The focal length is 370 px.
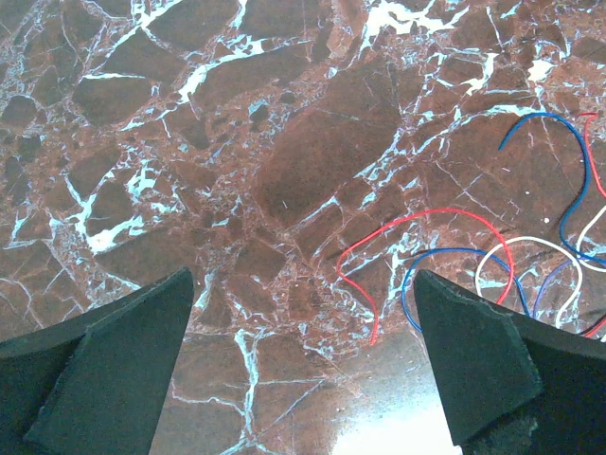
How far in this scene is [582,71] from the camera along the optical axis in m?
0.291

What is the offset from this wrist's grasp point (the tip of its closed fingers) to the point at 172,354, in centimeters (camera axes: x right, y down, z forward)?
(-4.0, 2.6, -2.1)

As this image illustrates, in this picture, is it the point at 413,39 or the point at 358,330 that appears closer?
the point at 358,330

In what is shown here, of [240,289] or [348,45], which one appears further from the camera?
[348,45]

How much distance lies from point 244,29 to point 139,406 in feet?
1.034

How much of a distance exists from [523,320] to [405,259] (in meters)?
0.193

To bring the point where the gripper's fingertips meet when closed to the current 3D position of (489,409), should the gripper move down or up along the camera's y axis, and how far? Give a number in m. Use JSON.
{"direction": "down", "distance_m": 0.026}

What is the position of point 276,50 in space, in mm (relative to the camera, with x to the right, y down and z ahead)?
(-24, -153, 318)

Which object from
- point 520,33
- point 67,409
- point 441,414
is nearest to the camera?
point 67,409

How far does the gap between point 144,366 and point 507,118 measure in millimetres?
306

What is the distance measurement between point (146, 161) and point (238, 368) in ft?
0.613

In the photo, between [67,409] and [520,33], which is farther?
[520,33]

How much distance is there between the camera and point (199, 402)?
28.2cm

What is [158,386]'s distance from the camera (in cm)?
11.5

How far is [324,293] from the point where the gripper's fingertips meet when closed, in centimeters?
14.0

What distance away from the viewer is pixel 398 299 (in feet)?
0.915

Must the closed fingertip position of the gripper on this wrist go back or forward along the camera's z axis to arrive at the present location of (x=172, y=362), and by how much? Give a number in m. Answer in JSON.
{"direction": "back", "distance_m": 0.025}

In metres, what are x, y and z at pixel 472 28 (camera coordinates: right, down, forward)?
(0.140, -0.166, 0.305)

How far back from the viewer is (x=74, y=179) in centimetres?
31.8

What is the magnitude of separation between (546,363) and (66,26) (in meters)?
0.437

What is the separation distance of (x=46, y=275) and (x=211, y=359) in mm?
159

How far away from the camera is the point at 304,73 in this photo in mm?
313

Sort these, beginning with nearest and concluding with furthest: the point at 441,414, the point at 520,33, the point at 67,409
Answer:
the point at 67,409
the point at 441,414
the point at 520,33

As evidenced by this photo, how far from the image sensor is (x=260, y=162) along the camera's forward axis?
305 millimetres

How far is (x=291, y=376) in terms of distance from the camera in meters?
0.278

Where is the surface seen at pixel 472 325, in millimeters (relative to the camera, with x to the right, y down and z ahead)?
(45, 26, 98)

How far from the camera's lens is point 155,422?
11.3 cm
